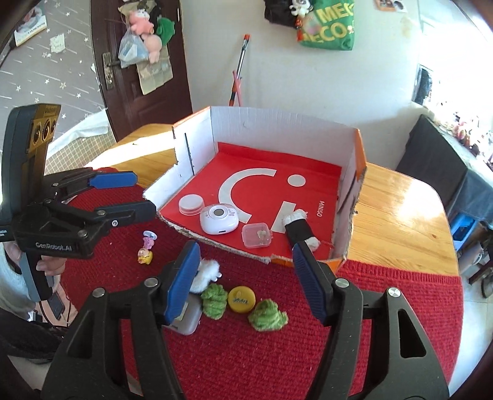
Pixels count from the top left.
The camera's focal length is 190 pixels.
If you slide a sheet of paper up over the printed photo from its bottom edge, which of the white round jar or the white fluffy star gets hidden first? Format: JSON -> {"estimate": "the white fluffy star"}
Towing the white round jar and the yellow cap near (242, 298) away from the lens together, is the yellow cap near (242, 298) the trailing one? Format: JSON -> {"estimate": "yes"}
